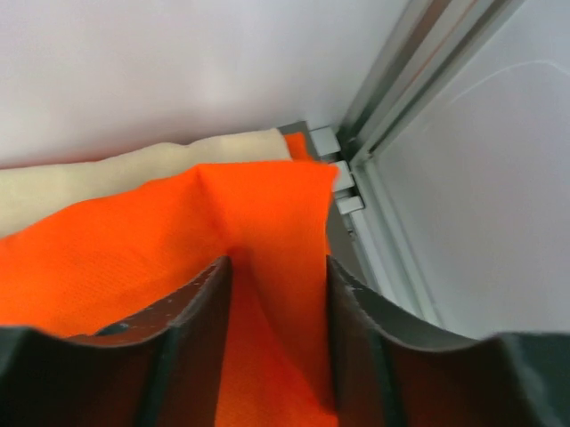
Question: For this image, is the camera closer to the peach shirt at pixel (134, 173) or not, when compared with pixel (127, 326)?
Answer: no

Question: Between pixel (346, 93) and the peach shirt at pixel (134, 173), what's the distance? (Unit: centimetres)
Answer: Estimated: 14.4 centimetres.

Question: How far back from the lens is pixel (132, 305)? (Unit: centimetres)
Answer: Pixel (132, 305) sits about 13.2 centimetres away.

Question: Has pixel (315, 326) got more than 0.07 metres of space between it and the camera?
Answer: yes

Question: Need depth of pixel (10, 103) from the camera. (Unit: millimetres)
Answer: Close to 143 millimetres.

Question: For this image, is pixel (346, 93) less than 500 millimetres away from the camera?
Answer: yes

